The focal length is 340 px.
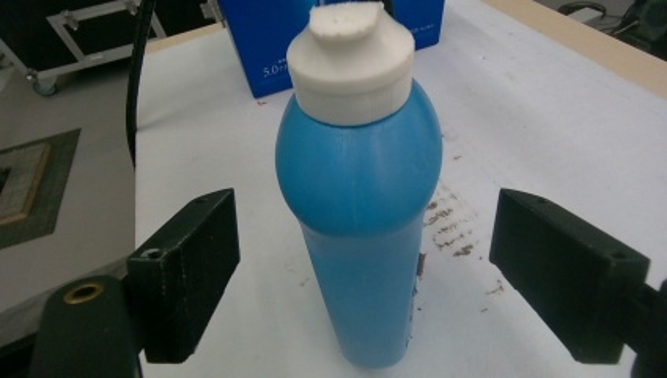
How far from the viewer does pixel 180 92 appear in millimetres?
439

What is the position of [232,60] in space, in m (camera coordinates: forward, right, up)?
(0.474, -0.140, 0.178)

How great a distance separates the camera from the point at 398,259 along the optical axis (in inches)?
4.44

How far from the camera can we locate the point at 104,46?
5.494 ft

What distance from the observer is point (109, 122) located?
5.279 ft

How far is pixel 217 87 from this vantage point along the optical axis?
17.08 inches

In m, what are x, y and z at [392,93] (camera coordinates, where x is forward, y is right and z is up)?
(0.083, 0.014, 0.023)

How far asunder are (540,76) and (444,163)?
6.87 inches

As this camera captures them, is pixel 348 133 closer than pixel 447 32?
Yes

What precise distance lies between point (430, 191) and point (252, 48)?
32.2 centimetres

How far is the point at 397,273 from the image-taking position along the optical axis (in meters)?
0.120

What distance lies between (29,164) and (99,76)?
718 mm

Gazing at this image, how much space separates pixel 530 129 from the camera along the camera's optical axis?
12.67 inches

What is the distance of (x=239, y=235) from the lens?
11.15 inches

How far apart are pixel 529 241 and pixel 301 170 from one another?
0.061m

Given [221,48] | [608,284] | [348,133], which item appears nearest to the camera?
[608,284]

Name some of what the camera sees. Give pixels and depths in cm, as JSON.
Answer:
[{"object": "ribbed white cap", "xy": [351, 63], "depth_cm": 7.7}, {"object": "blue box", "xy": [268, 40], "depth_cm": 35.9}, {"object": "bottle", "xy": [362, 229], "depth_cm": 9.3}]

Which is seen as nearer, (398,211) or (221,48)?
(398,211)
